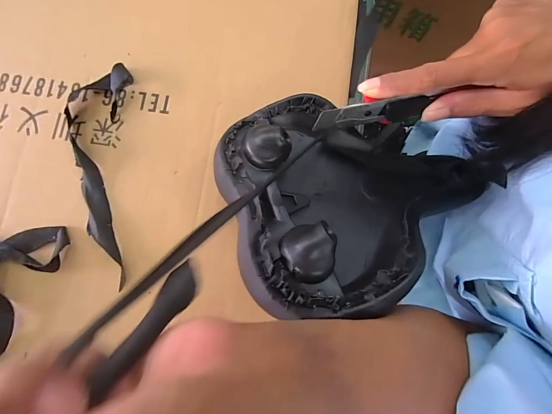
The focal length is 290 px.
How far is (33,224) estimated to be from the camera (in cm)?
25.8

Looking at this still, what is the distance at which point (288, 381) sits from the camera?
97 millimetres

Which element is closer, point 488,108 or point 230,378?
point 230,378

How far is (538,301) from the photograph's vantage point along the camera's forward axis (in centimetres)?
16.6

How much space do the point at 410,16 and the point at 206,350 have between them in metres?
1.030

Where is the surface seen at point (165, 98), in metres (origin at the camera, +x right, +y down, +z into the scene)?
(-0.109, -0.107, 0.282)

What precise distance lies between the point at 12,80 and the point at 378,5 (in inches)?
35.92

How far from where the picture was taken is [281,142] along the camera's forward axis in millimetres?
213

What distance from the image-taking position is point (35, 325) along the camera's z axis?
24.1 centimetres

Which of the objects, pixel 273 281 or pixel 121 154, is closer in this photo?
pixel 273 281

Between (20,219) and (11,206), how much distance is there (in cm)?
1.6

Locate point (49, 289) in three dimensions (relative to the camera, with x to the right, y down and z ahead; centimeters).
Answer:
(-19.8, 7.2, 24.9)

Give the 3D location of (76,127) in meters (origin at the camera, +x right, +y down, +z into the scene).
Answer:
(-0.191, -0.077, 0.272)

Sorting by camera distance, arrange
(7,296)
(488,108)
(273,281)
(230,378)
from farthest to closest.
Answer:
1. (7,296)
2. (488,108)
3. (273,281)
4. (230,378)

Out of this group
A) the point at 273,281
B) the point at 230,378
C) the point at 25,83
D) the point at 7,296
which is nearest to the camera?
the point at 230,378

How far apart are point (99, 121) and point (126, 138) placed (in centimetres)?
3.4

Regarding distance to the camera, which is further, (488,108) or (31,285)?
(31,285)

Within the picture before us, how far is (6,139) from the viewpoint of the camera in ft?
0.883

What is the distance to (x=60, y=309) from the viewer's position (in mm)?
243

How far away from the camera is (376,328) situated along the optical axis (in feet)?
0.519

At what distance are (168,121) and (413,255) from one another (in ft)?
0.781

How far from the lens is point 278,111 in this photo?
24.5cm
